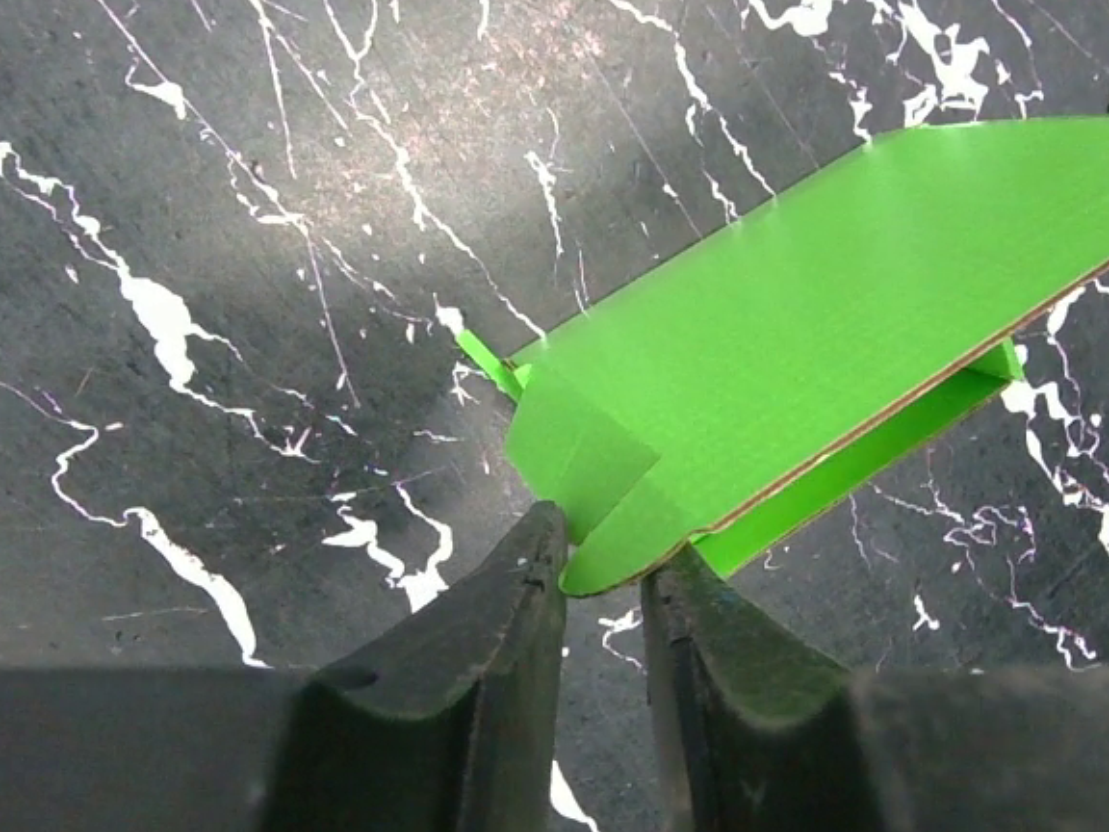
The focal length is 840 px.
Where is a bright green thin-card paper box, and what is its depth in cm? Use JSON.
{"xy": [801, 347], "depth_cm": 15.7}
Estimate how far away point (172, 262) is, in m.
0.197
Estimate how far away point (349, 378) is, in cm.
21.4
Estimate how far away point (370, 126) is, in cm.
20.5
